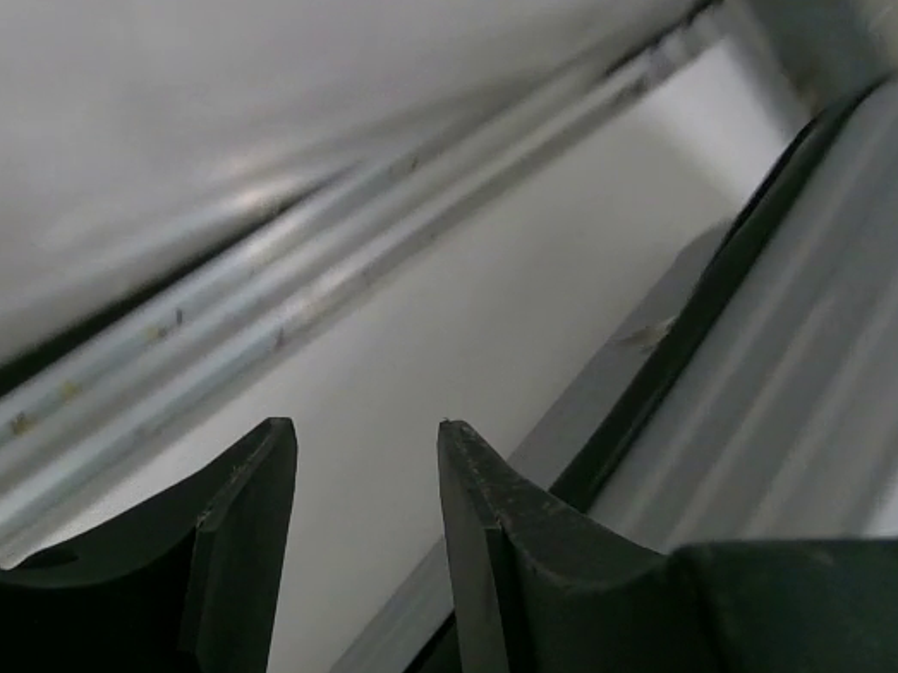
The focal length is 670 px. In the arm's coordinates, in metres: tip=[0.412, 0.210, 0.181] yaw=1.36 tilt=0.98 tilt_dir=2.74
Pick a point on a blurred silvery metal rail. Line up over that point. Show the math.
Blurred silvery metal rail: pixel (181, 351)
Where the gripper would land: (282, 415)
Error right in the image ≈ -0.045 m
Error up in the image ≈ 0.029 m
Image right, in the arm's axes = (cos(yaw), sin(yaw)) = (cos(1.36), sin(1.36)) = (0.209, 0.978)
Image up, in the arm's axes = (-sin(yaw), cos(yaw)) = (-0.978, 0.209)
Move = error right * image right + error up * image up = -0.045 * (0.209, 0.978) + 0.029 * (-0.978, 0.209) = (-0.038, -0.038) m
New position = tip + move = (0.412, 0.210) + (-0.038, -0.038) = (0.374, 0.172) m
Length of the move = sqrt((-0.038)^2 + (-0.038)^2) = 0.054 m
Already lined up (within 0.02 m)? 0.054 >= 0.02, so no
